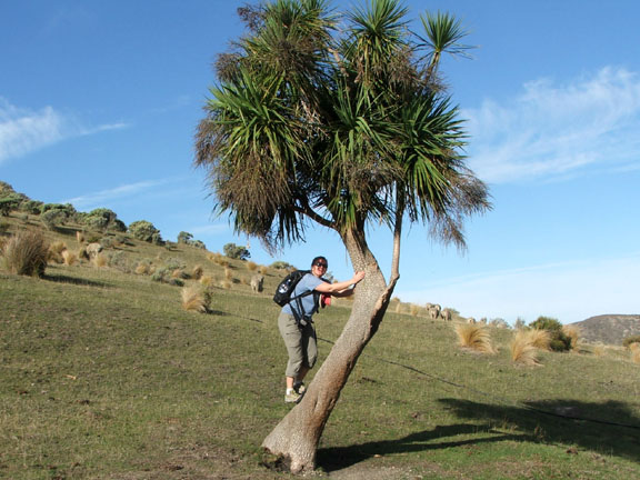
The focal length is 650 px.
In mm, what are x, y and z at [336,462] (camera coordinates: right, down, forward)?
(230, 3188, 9299)

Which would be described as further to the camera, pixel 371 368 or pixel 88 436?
pixel 371 368

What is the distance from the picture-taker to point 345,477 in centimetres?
853

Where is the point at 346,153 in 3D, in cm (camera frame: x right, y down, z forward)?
(34, -111, 835)

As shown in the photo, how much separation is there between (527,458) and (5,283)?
46.9 ft

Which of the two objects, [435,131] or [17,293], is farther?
[17,293]

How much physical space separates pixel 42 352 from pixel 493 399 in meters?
10.4

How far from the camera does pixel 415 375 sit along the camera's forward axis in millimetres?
16830

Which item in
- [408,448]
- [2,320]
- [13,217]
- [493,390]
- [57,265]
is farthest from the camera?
[13,217]

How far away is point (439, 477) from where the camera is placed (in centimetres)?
867

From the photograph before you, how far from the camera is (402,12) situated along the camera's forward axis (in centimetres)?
877

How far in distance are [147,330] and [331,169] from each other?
364 inches

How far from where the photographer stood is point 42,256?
66.3 feet

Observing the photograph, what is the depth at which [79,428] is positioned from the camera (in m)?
9.23

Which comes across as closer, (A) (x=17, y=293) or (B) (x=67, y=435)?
(B) (x=67, y=435)

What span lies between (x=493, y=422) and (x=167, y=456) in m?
7.37

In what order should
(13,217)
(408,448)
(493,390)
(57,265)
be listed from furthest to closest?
1. (13,217)
2. (57,265)
3. (493,390)
4. (408,448)

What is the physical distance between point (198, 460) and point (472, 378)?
36.7 ft

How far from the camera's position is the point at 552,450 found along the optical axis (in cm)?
1061

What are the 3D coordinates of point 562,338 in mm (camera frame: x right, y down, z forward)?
(9864, 3995, 26459)

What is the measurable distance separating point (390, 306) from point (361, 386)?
22.1 meters

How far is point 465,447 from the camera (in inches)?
412

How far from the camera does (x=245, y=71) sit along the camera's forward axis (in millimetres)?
8564
